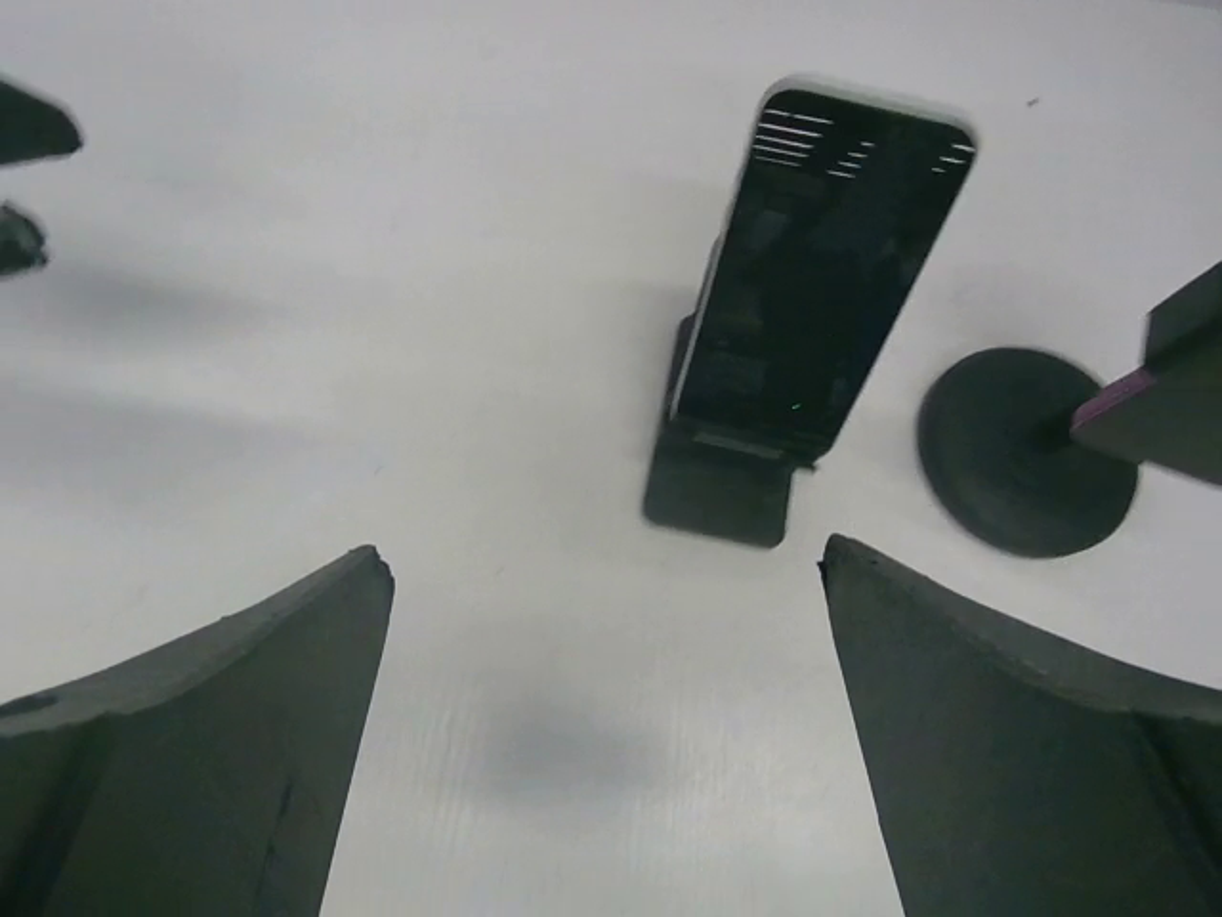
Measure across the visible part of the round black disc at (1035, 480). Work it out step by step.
Physical size ~ 11.0 cm
Edges: (977, 354), (1069, 553)
Apparent size = sqrt((1069 - 977)**2 + (553 - 354)**2) = 219 px
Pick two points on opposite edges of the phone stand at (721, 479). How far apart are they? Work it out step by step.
Physical size ~ 6.9 cm
Edges: (651, 464), (789, 494)
Apparent size = sqrt((789 - 651)**2 + (494 - 464)**2) = 141 px
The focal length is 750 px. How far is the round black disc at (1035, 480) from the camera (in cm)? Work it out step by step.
Depth = focal length * physical size / apparent size = 750 * 11.0 / 219 = 37.7 cm
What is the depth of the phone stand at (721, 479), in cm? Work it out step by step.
Depth = focal length * physical size / apparent size = 750 * 6.9 / 141 = 36.7 cm
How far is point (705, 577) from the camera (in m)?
0.355
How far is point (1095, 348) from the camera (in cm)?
41.0
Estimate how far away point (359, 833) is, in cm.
31.0
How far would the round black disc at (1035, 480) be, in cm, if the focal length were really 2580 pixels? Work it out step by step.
Depth = focal length * physical size / apparent size = 2580 * 11.0 / 219 = 129.6 cm
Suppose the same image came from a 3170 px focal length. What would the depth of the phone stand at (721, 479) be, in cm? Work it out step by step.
Depth = focal length * physical size / apparent size = 3170 * 6.9 / 141 = 155.1 cm
